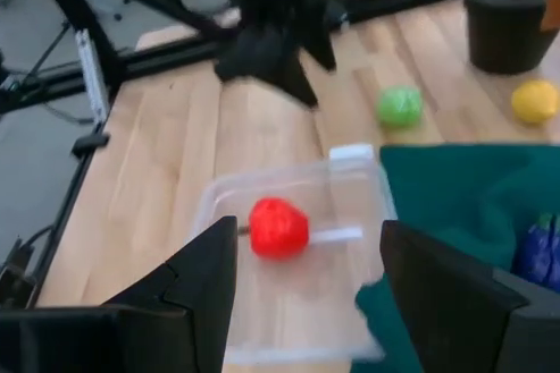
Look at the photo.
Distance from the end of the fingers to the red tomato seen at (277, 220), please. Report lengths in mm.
223 millimeters from the fingertips.
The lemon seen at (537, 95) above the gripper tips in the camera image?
Yes.
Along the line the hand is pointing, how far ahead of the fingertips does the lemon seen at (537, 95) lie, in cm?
28.5 centimeters along the approach axis.
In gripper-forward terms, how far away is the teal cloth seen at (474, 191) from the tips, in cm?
That'd be 23.1 centimeters.
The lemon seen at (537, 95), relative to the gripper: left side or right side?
Right for the lemon seen at (537, 95).
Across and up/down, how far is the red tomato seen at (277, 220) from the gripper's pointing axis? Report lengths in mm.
Move 5 millimeters left and 100 millimeters down.
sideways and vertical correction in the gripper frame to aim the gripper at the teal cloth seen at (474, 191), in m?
Shift 0.185 meters right and 0.085 meters down.
